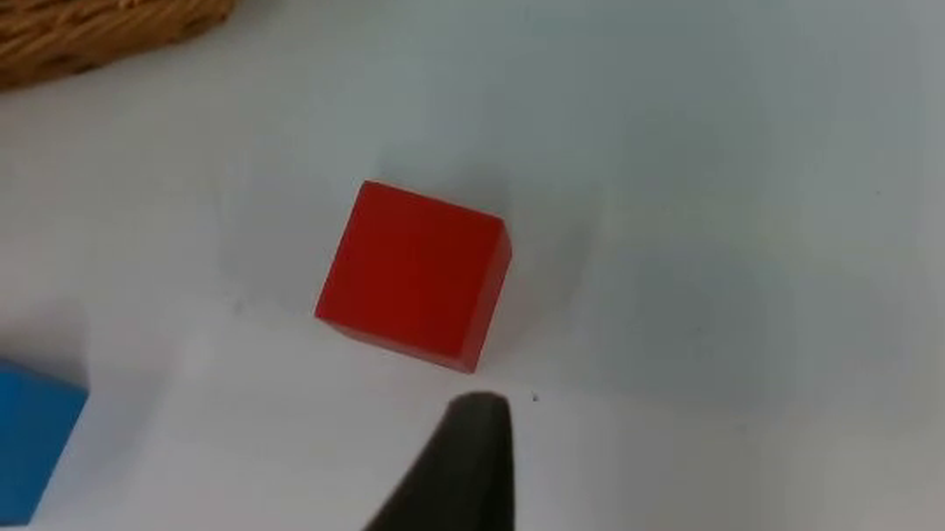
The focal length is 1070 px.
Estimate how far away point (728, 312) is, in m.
0.390
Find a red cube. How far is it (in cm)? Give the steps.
Position in the image: (418, 270)
Edge pixels: (393, 347), (439, 200)
Size in the image = sqrt((439 - 393)^2 + (347 - 200)^2) = 154 px
True size: about 5.0 cm
Distance from the camera = focal length * true size / size in the image = 1070 * 5.0 / 154 = 34.7 cm
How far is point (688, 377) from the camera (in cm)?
38.3
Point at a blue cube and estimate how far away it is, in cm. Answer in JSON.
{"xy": [41, 407], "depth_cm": 35.3}
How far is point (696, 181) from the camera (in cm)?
40.6
